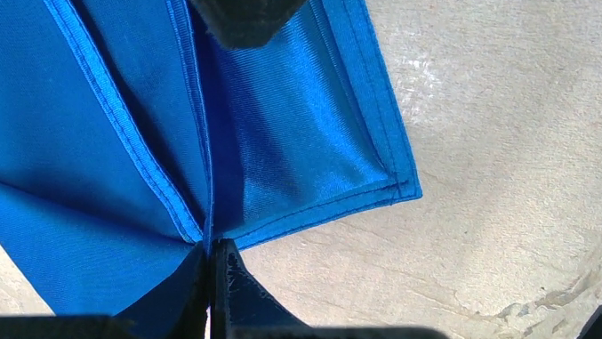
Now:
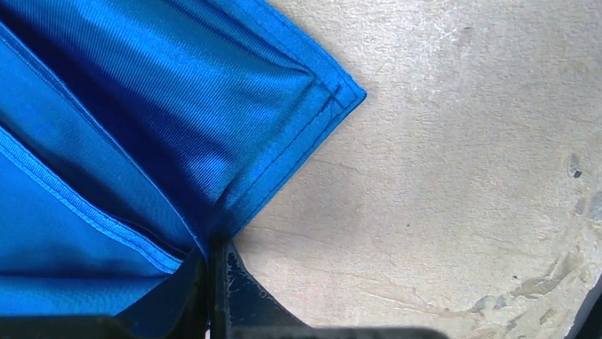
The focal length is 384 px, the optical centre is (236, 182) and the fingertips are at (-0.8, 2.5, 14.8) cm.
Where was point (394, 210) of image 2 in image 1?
[458, 217]
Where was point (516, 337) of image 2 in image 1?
out of view
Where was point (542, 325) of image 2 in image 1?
[554, 334]
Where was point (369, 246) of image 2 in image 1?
[427, 248]
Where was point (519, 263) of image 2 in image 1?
[549, 276]
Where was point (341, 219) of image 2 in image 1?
[410, 220]
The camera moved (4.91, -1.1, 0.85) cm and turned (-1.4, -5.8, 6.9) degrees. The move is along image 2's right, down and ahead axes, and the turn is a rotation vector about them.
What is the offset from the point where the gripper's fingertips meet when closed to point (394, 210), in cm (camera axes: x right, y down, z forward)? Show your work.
Same point in image 1: (458, 217)
Lens distortion: small
Without the rotation = (458, 217) rotated by (1.4, 5.8, -6.9) degrees = (515, 178)
Shift in x = 515 - 394 = 121 px
Pixels from centre = 515 - 236 = 279 px
Depth = (focal length * move right - pixels from centre * move ahead) / shift = (384 * 4.91 - 279 * 0.85) / 121 = (1885.44 - 237.15) / 121 = 1648.29 / 121 = 13.6 cm
Right of the camera = (x - centre x) * depth / focal length = (394 - 236) * 13.6 / 384 = 5.6 cm
Down from the camera = (y - centre y) * depth / focal length = (210 - 182) * 13.6 / 384 = 1.0 cm
Offset = (right, down, depth) - fingertips = (5.6, 1.0, 13.6) - (-0.8, 2.5, 14.8) = (6.4, -1.5, -1.2) cm
Is that point where the fingertips would close? no
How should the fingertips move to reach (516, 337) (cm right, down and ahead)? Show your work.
Same point in image 1: out of view, so can't triangulate
Estimated depth: about 16.3 cm
Right of the camera: about 12.0 cm
Down from the camera: about 6.7 cm
Offset = (right, down, depth) - fingertips = (12.0, 6.7, 16.3) - (-0.8, 2.5, 14.8) = (12.8, 4.2, 1.5) cm
Is that point where the fingertips would close? no
